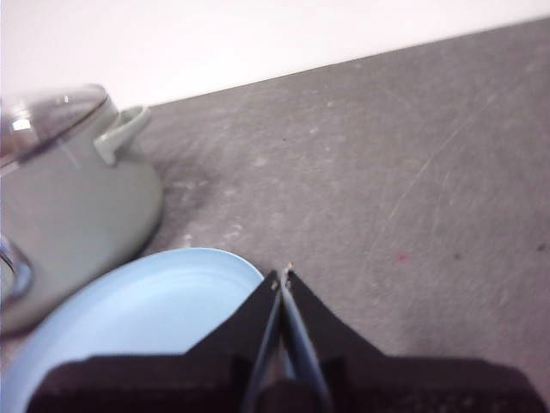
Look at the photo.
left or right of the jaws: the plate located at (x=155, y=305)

Left.

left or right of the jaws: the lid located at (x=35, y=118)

Left.

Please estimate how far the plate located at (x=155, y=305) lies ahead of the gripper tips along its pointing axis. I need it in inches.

~5.8 in.

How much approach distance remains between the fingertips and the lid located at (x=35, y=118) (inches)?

~12.5 in.

